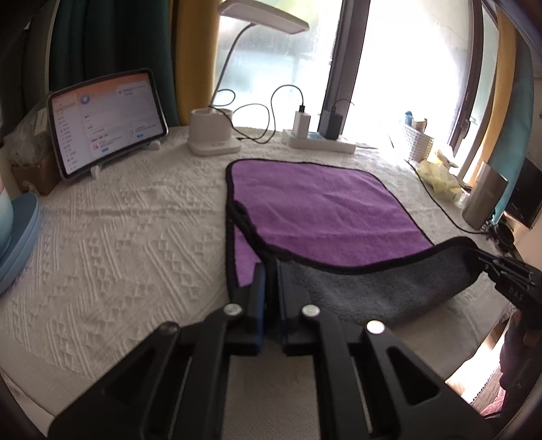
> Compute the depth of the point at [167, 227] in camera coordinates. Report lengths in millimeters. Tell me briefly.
Looks like 217 mm.
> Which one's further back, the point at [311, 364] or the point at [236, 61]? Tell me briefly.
The point at [236, 61].
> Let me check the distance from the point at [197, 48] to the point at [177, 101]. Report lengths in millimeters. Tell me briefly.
roughly 143 mm
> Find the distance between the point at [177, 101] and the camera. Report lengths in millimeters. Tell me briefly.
Roughly 409 mm from the viewpoint.
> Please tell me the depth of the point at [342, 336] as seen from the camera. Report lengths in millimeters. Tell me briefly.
Roughly 62 mm from the viewpoint.
